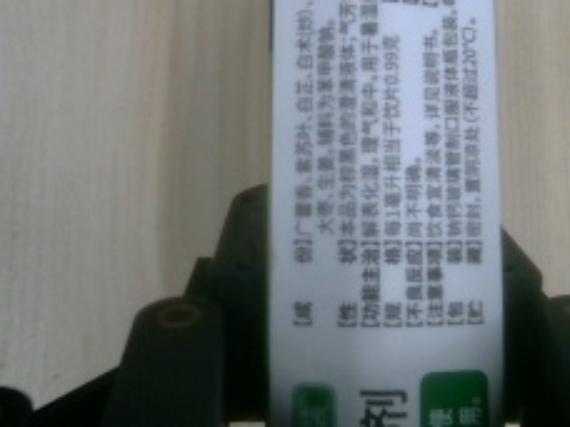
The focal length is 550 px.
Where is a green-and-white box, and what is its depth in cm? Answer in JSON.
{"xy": [383, 141], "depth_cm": 6.8}
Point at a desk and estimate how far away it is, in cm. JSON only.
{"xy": [133, 78], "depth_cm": 15.8}
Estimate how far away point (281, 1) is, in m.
0.07
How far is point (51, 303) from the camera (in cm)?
15.4
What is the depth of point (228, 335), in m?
0.08
